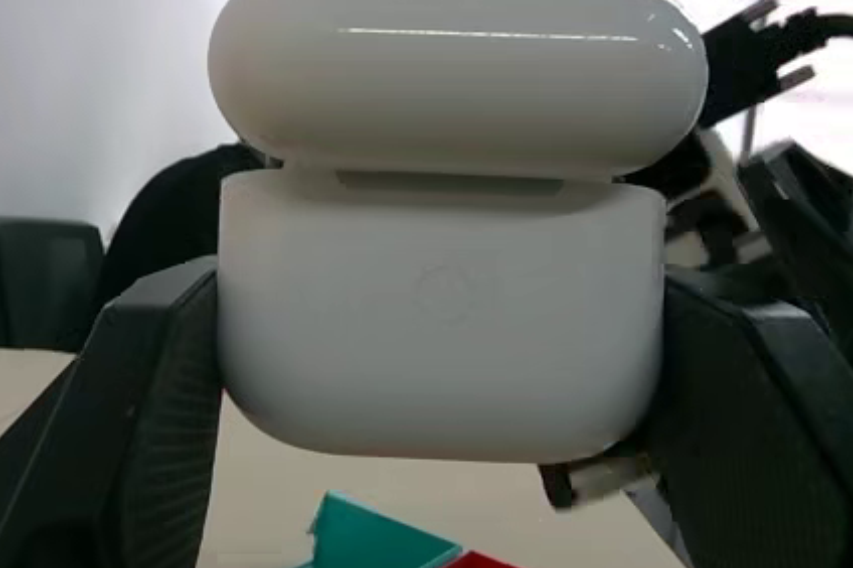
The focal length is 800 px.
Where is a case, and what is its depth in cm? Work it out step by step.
Position in the image: (439, 280)
Edges: (219, 203), (663, 223)
Size in pixels = √((663 - 219)² + (223 - 203)²) = 444 px
True size ≈ 5.0 cm
Depth = focal length · true size / size in pixels = 800 · 5.0 / 444 = 9.0 cm
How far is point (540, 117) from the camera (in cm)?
7.7
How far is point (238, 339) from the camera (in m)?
0.09
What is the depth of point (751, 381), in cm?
7.2
